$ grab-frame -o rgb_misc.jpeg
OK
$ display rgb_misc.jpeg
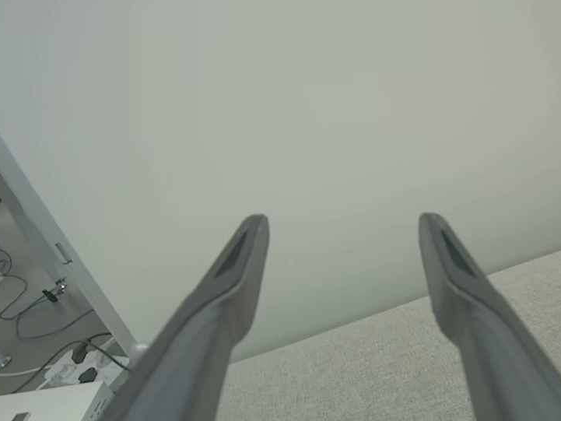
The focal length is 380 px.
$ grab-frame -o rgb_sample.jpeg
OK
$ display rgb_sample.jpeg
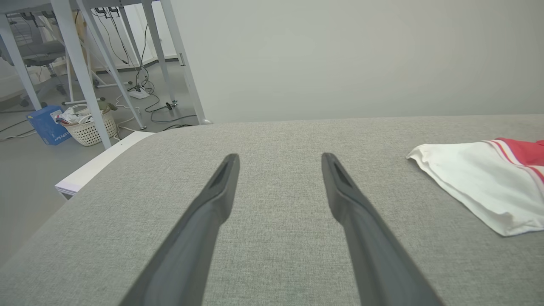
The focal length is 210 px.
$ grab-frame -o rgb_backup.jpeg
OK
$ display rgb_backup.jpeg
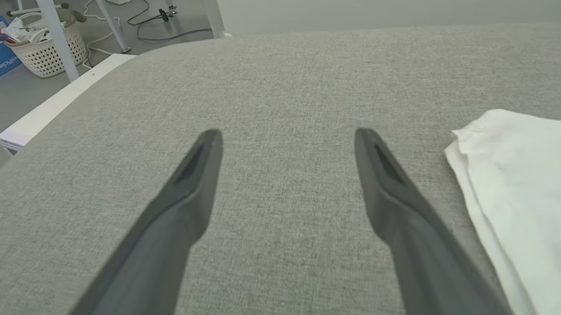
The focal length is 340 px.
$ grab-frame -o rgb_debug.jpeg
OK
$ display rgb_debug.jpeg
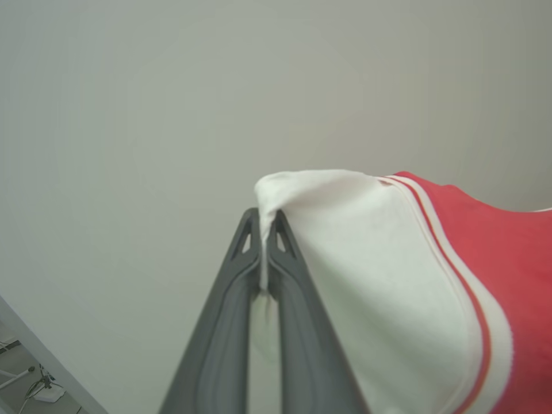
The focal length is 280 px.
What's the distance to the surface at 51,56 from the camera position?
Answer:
272 millimeters.
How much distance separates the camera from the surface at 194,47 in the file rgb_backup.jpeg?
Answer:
364 millimeters.
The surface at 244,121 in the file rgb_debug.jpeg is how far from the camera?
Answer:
345 millimeters.
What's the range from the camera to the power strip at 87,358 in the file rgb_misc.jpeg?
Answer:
1006 millimeters.
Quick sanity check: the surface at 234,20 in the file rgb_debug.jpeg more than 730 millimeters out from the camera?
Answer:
No.
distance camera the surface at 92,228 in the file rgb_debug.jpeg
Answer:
329 millimeters.
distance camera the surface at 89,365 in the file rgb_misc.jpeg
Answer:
982 millimeters.
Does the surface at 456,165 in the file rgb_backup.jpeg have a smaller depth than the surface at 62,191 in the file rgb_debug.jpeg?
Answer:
Yes.
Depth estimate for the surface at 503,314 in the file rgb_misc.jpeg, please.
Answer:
67 millimeters.
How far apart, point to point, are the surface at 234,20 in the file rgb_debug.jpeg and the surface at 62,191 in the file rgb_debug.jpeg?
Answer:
288 millimeters.
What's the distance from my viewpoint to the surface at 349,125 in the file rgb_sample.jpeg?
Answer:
357 millimeters.
